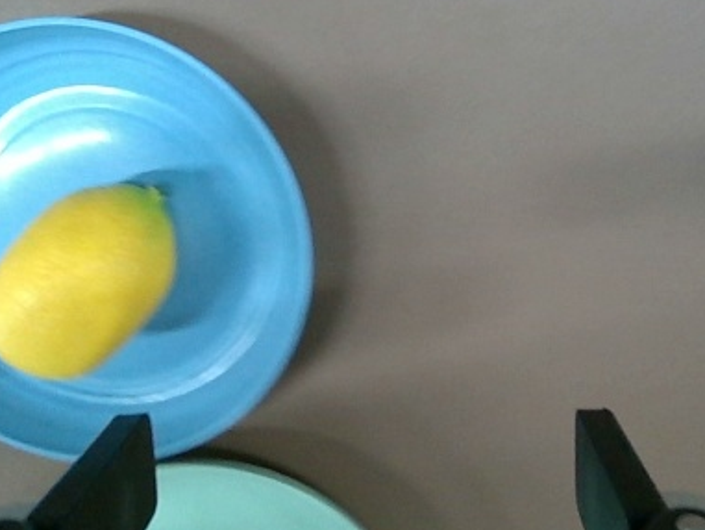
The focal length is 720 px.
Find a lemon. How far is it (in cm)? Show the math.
Pixel: (76, 278)
Edges: (30, 225), (136, 331)
Size in the image = sqrt((136 - 30)^2 + (331 - 225)^2) = 150 px
Actual size ≈ 5.6 cm
Distance from the camera = focal length * actual size / size in the image = 720 * 5.6 / 150 = 26.9 cm
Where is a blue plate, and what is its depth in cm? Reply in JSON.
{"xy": [252, 195], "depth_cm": 30.3}
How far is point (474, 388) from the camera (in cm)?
33.2
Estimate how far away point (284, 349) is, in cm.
30.5
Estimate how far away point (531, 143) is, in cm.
30.7
